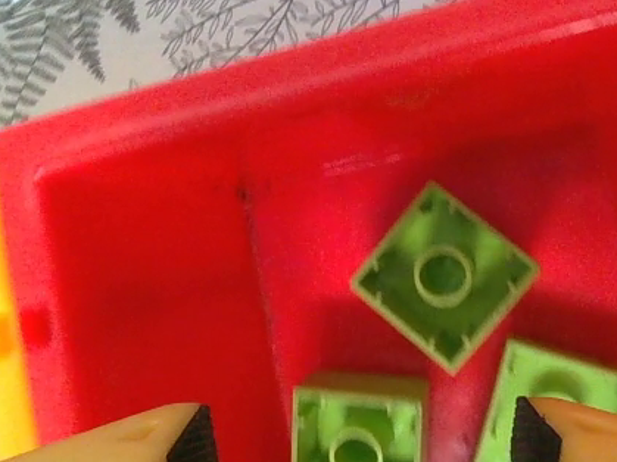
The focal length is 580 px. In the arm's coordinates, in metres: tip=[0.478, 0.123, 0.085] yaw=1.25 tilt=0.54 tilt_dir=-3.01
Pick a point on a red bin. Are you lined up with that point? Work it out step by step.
Red bin: pixel (118, 239)
Where the gripper would land: (421, 349)
Gap right in the image ≈ -0.048 m
Gap up in the image ≈ 0.031 m
Image right, in the arm's axes = (cos(yaw), sin(yaw)) = (cos(1.25), sin(1.25)) = (0.315, 0.949)
Image up, in the arm's axes = (-sin(yaw), cos(yaw)) = (-0.949, 0.315)
Move = gap right · image right + gap up · image up = -0.048 · (0.315, 0.949) + 0.031 · (-0.949, 0.315) = (-0.045, -0.036) m
New position = tip + move = (0.478, 0.123) + (-0.045, -0.036) = (0.433, 0.087) m
Distance to move = √((-0.045)² + (-0.036)²) = 0.058 m
Lined up (within 0.02 m)? 0.058 ≥ 0.02, so no
